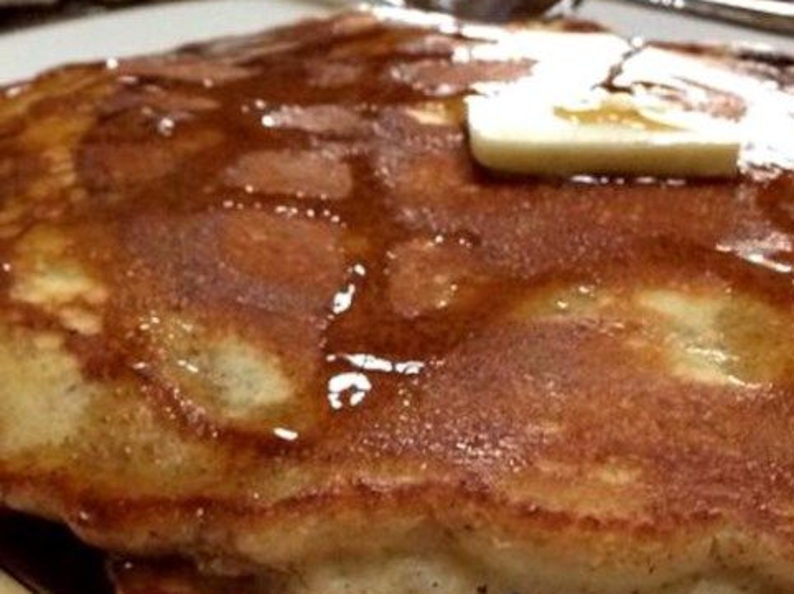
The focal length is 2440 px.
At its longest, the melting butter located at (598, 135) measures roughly 3.8 cm.
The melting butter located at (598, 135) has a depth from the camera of 33.9 cm.
